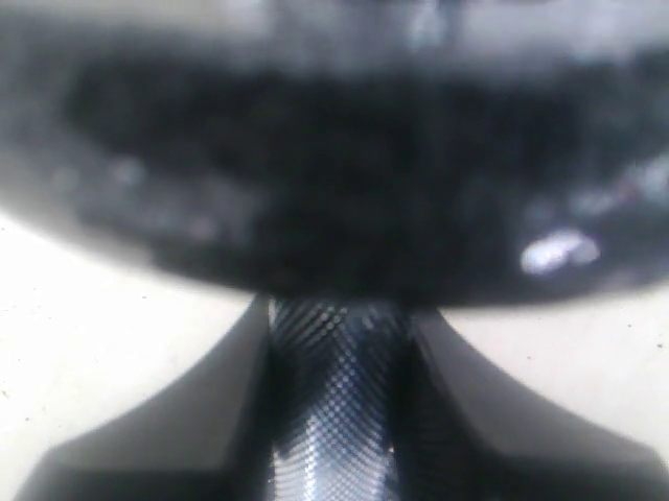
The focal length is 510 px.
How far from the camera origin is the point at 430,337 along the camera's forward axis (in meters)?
0.102

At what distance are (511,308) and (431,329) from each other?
0.435ft

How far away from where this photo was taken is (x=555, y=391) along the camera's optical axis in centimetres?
22.7

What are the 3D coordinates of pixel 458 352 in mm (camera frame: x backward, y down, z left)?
(-97, 24, -24)

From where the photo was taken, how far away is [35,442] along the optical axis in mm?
219

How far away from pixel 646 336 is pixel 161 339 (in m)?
0.214

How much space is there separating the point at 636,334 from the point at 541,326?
4.5 cm

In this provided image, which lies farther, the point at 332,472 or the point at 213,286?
the point at 213,286

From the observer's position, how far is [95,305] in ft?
0.713

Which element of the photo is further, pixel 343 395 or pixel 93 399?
pixel 93 399

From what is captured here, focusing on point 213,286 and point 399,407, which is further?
point 213,286

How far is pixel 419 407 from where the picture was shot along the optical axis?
92 millimetres

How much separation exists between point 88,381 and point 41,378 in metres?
0.020

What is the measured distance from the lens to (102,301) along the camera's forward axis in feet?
0.713

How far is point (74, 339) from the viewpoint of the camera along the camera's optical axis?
0.218m

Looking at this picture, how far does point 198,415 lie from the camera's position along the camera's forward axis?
0.073 meters

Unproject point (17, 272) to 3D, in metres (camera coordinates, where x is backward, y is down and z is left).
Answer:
(-0.217, 0.019, 0.131)
